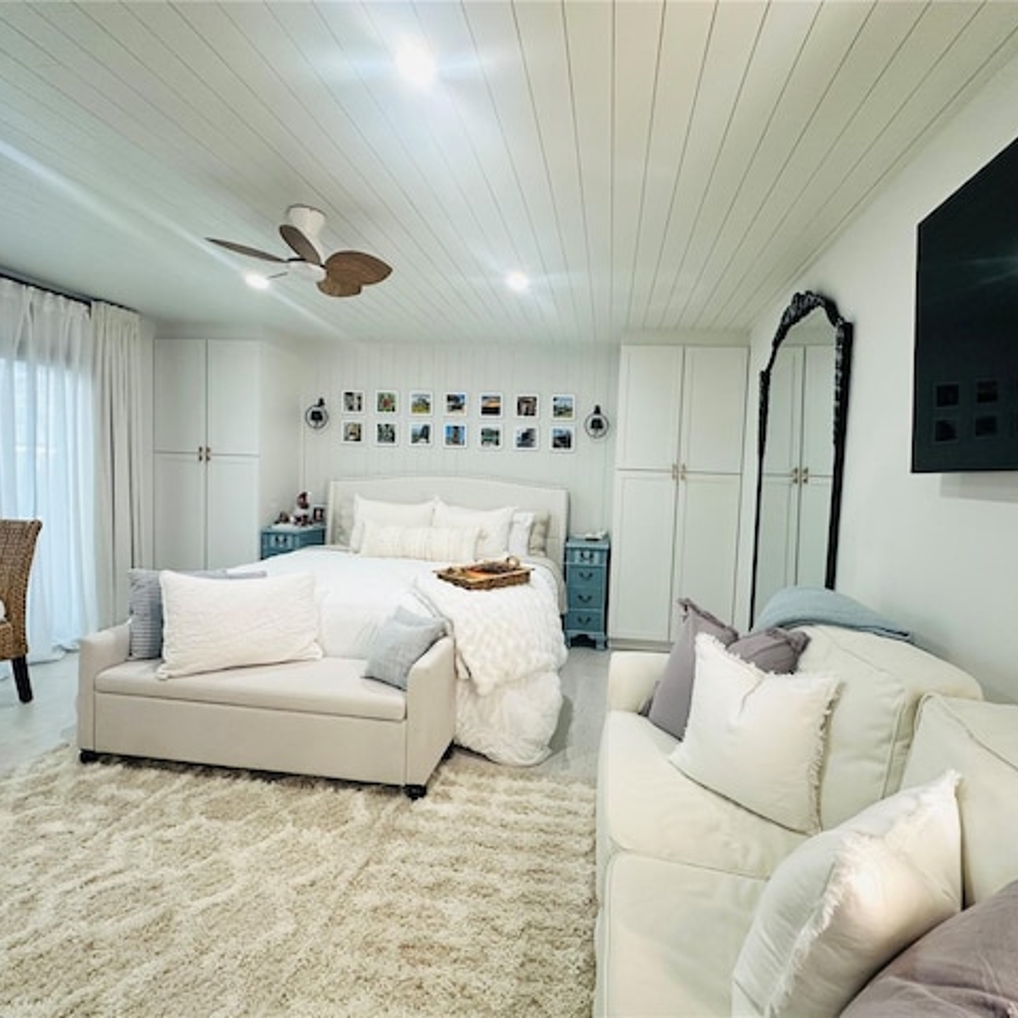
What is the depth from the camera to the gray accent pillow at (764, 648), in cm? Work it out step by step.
Edge pixels: (728, 646), (803, 653)
Physical span across the line of sight ≈ 24.1 cm
Span in pixels = √((803 − 728)² + (653 − 646)²) = 75 px
Focal length ≈ 570 px
Depth = focal length × physical span / span in pixels = 570 × 24.1 / 75 = 183.2 cm
